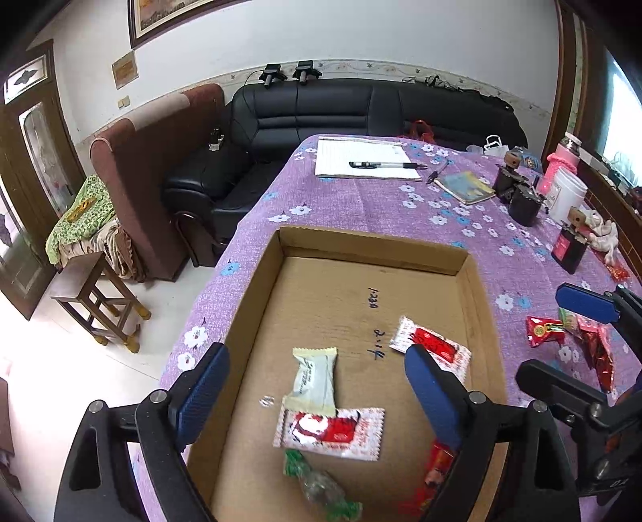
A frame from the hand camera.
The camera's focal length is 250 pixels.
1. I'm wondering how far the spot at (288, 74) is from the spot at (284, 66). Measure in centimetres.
Estimated: 6.8 centimetres.
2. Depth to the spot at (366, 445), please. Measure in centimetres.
Looks like 13.8 centimetres.
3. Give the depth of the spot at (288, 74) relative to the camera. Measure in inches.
Around 44.5 inches.
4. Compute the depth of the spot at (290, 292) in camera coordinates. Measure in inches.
Close to 9.4 inches.
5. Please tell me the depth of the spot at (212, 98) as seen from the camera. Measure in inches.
The depth is 45.2 inches.
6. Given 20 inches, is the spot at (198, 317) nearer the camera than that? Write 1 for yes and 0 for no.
1
